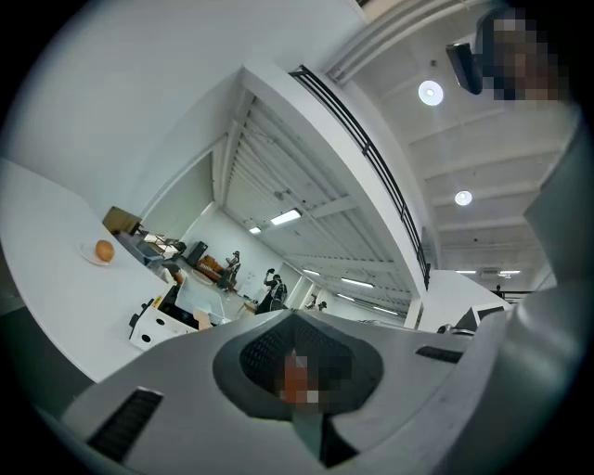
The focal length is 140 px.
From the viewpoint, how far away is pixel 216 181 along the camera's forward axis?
336.9 cm

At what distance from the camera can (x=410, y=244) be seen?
221.9cm

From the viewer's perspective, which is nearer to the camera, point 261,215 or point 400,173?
point 400,173

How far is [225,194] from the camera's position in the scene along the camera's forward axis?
14.685 ft

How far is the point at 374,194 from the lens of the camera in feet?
5.126

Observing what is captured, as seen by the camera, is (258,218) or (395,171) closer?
(395,171)

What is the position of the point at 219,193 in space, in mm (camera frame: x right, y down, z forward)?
(-2508, -1445, 4124)

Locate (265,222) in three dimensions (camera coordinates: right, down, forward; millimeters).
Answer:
(-1075, -544, 4844)

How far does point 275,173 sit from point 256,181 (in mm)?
756

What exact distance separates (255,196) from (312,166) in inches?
87.08

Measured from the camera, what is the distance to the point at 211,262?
5.117m

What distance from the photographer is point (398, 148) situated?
2.760 metres

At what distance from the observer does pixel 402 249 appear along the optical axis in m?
1.977

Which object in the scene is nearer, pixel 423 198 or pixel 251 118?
pixel 251 118

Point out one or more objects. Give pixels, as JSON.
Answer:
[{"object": "orange", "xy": [106, 250]}, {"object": "stove", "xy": [155, 323]}]

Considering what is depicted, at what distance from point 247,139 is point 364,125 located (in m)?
2.568

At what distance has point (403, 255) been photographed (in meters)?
2.000

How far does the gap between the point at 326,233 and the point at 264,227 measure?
2889mm
